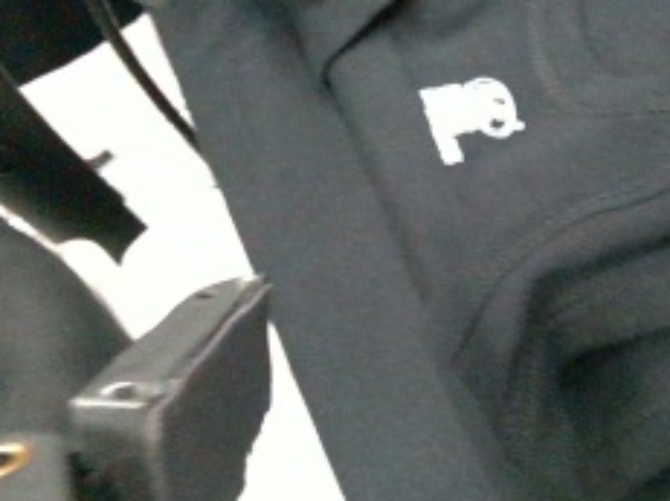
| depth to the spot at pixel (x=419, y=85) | 19.4 centimetres |
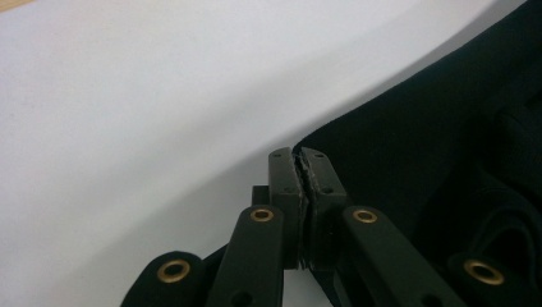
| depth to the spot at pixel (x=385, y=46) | 22.3 centimetres |
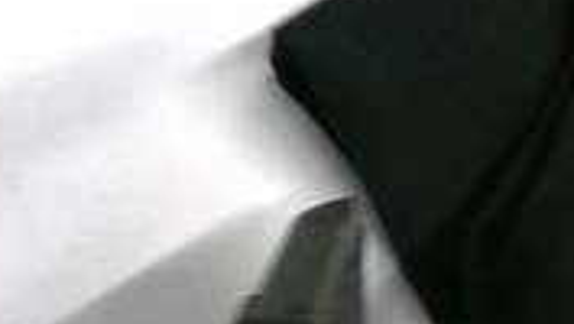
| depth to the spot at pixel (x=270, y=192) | 13.4 centimetres |
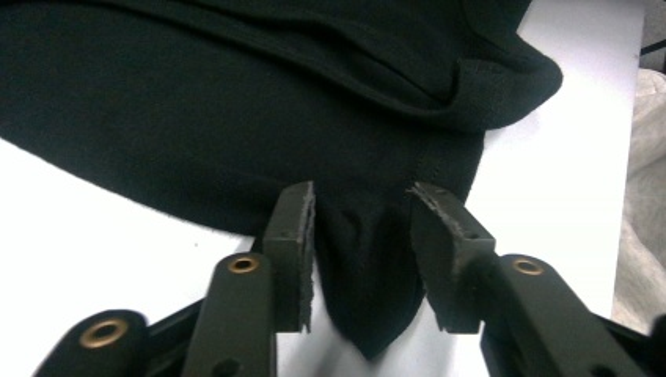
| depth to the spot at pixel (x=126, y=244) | 10.7 centimetres |
